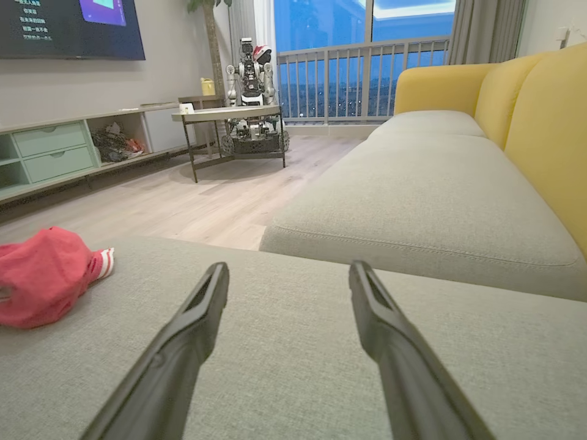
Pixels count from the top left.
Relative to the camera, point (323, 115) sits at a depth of 3.42m.
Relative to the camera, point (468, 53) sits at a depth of 2.52m.
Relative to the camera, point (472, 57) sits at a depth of 2.51m.
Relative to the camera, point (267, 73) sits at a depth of 2.59m.
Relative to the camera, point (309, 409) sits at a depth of 0.20m.
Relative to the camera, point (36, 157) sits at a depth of 1.64m.
